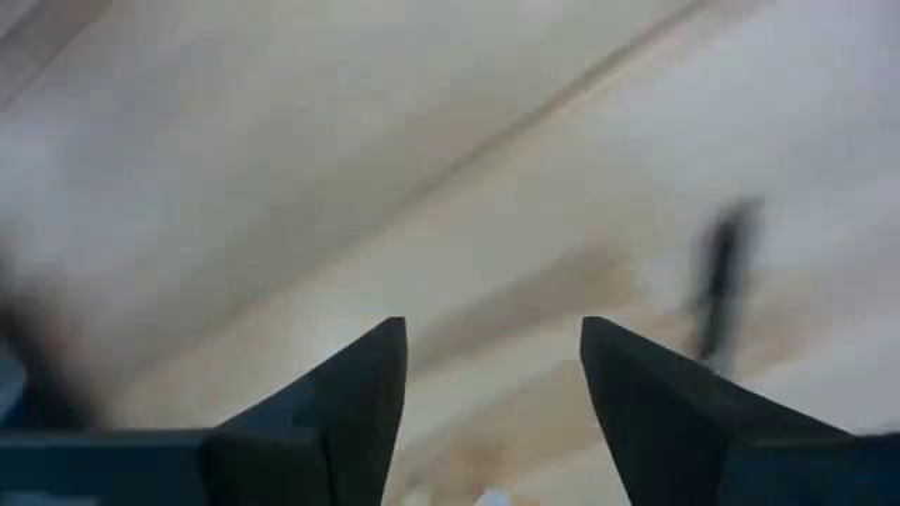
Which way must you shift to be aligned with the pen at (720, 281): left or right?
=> The answer is right.
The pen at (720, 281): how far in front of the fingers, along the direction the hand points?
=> Approximately 7.8cm.
